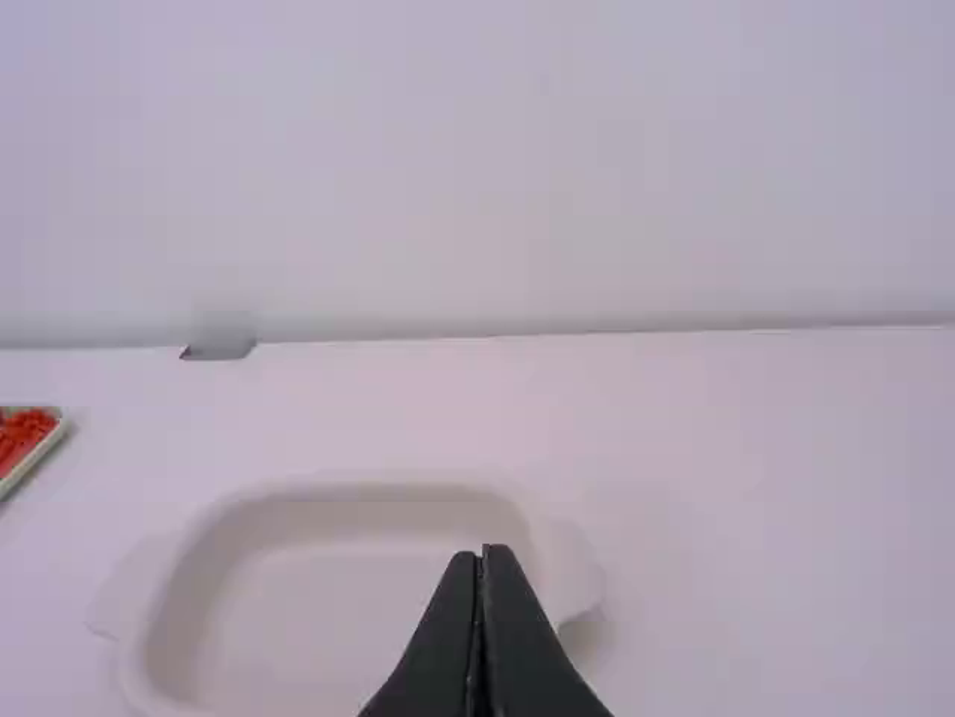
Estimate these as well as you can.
Depth aside, aligning with the white container at [279, 608] needs a move of 4.3 in left and 7.2 in down.
